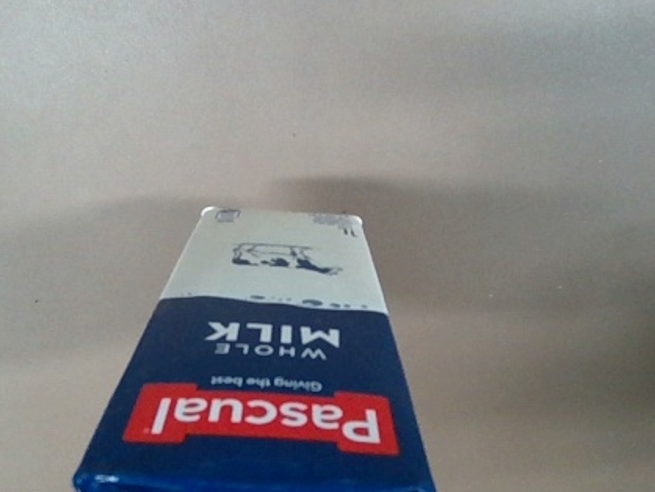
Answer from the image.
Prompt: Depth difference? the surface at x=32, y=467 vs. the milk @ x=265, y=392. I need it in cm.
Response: 31.8

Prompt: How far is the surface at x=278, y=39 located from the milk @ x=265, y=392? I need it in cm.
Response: 27.6

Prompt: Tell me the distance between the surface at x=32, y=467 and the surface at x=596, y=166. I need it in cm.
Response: 45.6

